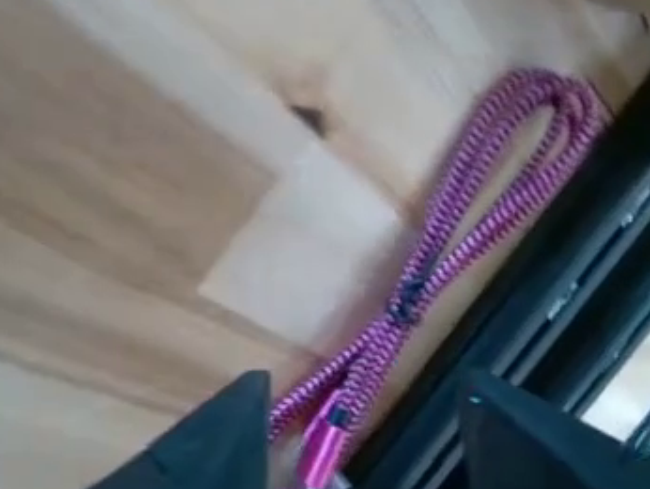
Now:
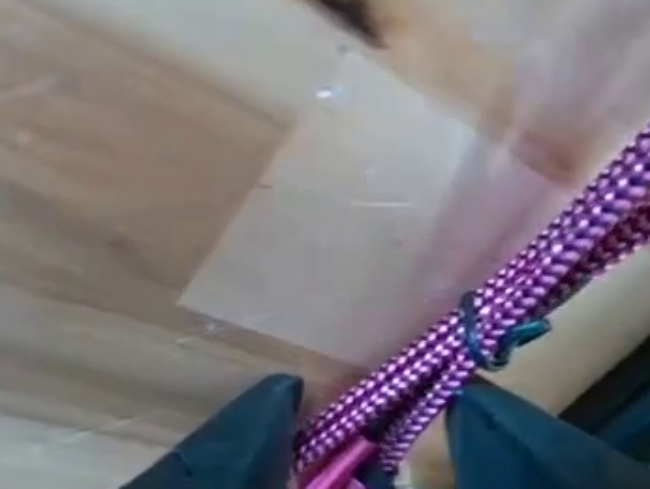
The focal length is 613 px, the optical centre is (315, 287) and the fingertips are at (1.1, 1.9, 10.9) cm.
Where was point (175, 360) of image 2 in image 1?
[189, 336]
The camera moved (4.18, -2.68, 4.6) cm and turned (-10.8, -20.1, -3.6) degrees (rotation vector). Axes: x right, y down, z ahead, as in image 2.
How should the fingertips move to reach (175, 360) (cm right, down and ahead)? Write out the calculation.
In image 1: (189, 336)
Lens distortion: small
Corrected for the turn = (189, 336) rotated by (10.8, 20.1, 3.6) degrees = (408, 218)
Shift in x = 408 − 175 = 233 px
Pixels from centre = 408 − 315 = 93 px
Depth = (focal length × move right − pixels from centre × move ahead) / shift = (613 × 4.18 − 93 × 4.6) / 233 = (2562.34 − 427.8) / 233 = 2134.54 / 233 = 9.2 cm
Right of the camera = (x − centre x) × depth / focal length = (175 − 315) × 9.2 / 613 = -2.1 cm
Down from the camera = (y − centre y) × depth / focal length = (360 − 287) × 9.2 / 613 = 1.1 cm
Offset = (right, down, depth) − fingertips = (-2.1, 1.1, 9.2) − (1.1, 1.9, 10.9) = (-3.2, -0.8, -1.7) cm
Would the fingertips close on that exact spot? maybe
